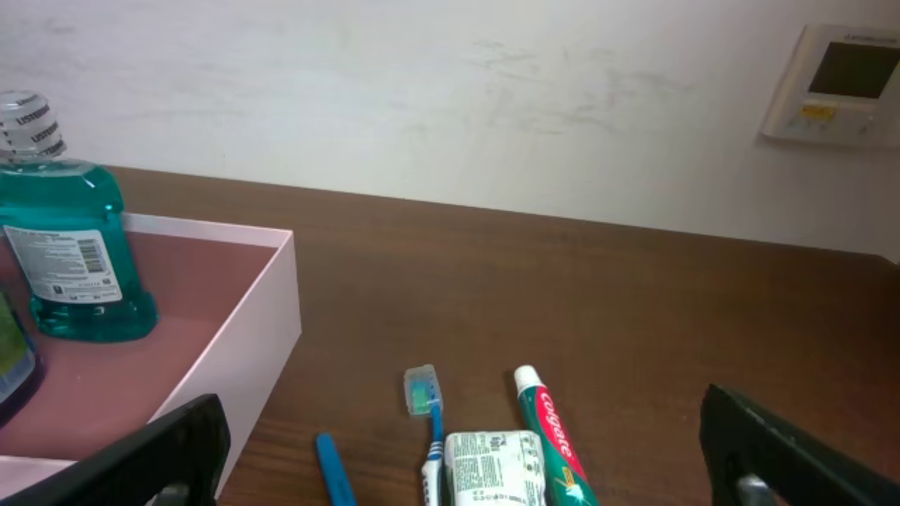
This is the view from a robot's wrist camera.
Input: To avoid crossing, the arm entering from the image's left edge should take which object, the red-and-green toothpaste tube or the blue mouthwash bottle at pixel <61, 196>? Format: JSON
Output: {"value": "the blue mouthwash bottle"}
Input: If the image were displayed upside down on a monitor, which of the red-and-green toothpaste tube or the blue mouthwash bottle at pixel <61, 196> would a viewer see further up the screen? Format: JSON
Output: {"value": "the red-and-green toothpaste tube"}
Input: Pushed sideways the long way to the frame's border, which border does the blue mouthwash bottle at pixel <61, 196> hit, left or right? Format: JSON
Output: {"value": "right"}
